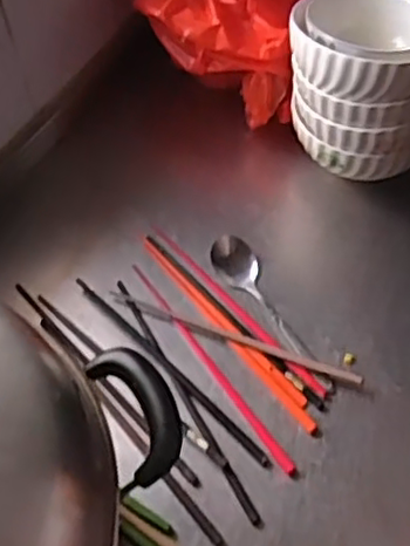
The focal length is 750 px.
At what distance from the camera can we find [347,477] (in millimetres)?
623

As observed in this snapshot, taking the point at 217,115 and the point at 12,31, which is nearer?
the point at 12,31

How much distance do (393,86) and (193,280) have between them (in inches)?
10.10

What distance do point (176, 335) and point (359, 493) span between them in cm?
20.4

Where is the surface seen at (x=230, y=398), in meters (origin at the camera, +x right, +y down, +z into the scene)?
(0.023, 0.105, 0.665)

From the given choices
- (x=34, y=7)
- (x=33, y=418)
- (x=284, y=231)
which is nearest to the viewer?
(x=33, y=418)

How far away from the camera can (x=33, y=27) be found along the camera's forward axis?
0.705 m

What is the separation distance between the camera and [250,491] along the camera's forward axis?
0.624 meters

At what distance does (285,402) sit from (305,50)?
0.306 meters

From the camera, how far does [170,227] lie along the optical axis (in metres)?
0.768

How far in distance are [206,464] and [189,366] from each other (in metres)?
0.087

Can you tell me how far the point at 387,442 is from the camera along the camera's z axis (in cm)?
63.4

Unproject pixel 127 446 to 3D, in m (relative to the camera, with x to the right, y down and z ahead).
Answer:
(-0.060, 0.136, 0.646)

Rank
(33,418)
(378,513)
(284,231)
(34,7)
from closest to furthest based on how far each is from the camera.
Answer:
(33,418) < (378,513) < (34,7) < (284,231)

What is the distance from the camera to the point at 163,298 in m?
0.725

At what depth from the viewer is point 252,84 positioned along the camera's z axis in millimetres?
762

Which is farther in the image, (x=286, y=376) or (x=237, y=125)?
(x=237, y=125)

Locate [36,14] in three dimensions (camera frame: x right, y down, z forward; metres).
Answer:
(-0.159, -0.243, 0.701)

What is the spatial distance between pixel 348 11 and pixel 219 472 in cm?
43.3

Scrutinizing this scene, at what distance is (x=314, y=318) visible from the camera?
702 mm

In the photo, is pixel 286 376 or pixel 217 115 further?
pixel 217 115

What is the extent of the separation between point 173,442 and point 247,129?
1.389ft

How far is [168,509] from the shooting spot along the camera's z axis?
0.622 metres
